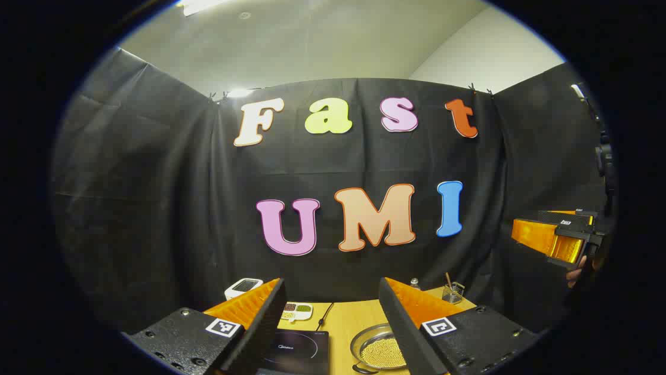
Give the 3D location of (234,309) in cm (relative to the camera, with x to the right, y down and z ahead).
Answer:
(-6.0, 8.2, 8.0)

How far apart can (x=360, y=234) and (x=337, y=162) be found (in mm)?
348

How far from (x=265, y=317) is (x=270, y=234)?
766mm

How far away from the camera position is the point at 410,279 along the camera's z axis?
0.73 metres

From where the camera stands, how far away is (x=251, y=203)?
825mm

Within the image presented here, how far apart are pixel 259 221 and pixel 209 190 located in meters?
0.36

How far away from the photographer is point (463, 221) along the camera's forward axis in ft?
2.42

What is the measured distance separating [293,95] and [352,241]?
852mm

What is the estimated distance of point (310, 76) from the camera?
1737 millimetres

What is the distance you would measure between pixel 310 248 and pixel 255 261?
0.30 meters

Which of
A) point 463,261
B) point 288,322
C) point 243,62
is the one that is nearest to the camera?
point 288,322

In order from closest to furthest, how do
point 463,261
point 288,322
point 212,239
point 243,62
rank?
point 288,322 < point 463,261 < point 212,239 < point 243,62

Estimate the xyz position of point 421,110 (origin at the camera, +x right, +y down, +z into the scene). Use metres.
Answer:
(0.426, -0.424, 0.780)

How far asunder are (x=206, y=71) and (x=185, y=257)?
189.7 cm

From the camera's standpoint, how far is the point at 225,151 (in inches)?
34.22

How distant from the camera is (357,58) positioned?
1.54 meters

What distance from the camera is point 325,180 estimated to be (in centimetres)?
77.5

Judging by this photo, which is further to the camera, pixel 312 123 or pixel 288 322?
pixel 312 123

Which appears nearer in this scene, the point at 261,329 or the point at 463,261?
the point at 261,329

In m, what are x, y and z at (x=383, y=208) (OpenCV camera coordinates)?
(0.202, 0.095, 0.737)

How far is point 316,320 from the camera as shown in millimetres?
593

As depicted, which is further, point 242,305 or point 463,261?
point 463,261

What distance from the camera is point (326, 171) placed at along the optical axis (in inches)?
30.72
